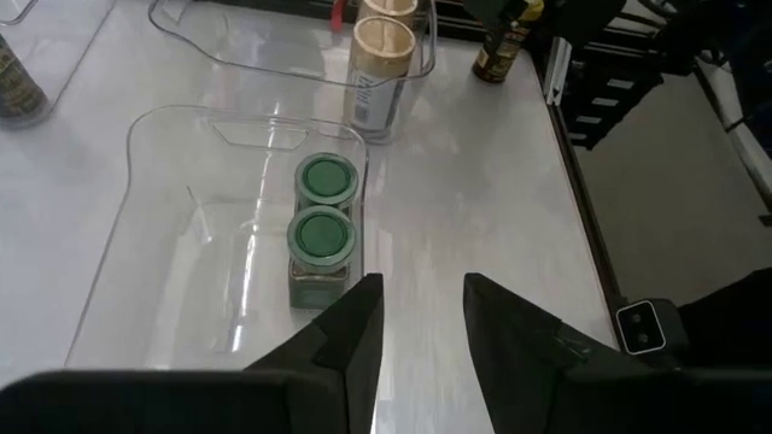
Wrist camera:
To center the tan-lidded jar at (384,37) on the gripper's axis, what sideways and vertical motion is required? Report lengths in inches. 0.6 inches left, then 3.6 inches up
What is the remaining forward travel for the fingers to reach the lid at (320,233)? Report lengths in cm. Approx. 14.0 centimetres
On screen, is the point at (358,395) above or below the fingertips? Below
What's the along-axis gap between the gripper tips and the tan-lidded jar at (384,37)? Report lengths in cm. Approx. 30.1 centimetres
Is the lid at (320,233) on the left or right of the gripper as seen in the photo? Left
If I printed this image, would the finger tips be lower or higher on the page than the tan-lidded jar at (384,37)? Lower
